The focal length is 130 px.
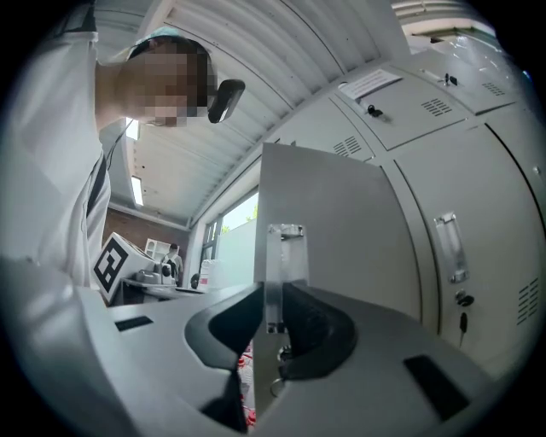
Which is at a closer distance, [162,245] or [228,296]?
[228,296]

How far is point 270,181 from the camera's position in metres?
0.165

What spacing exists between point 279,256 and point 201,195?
3332 mm

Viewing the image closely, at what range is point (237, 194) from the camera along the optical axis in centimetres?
239.3

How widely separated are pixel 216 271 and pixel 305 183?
135.1 cm

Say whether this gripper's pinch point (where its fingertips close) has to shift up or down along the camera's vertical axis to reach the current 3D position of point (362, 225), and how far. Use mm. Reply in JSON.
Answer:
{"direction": "up", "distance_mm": 44}

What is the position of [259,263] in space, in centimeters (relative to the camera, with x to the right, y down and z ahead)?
(-1.5, 4.6, 12.9)

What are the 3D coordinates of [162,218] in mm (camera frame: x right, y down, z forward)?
(-3647, -39, 3425)

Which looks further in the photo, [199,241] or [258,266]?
[199,241]

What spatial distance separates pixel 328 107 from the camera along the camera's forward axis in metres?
0.393

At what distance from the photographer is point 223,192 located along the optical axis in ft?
8.110

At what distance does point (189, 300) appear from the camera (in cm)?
6.1

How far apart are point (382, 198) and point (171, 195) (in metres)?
3.855

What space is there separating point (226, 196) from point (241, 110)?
5.199ft

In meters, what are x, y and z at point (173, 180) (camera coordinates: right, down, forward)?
(-2.159, -0.830, 2.286)

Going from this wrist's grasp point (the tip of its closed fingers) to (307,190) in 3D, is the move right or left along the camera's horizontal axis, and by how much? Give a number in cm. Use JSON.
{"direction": "right", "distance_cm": 5.1}

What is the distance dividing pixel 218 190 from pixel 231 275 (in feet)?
5.345

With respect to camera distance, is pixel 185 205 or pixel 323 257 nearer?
pixel 323 257

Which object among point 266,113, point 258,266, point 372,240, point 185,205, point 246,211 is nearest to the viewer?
point 258,266

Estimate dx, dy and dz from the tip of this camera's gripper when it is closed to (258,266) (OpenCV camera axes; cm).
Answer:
(-1.0, -0.4, 2.2)

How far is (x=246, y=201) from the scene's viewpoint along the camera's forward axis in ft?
7.763

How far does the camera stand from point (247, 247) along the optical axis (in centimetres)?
184.9

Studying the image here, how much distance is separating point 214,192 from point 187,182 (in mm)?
649

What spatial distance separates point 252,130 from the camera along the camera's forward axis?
1.547 metres

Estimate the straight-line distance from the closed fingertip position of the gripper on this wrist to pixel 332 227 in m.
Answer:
0.098

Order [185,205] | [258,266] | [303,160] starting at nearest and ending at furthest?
[258,266] → [303,160] → [185,205]

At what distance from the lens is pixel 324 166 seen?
0.191 metres
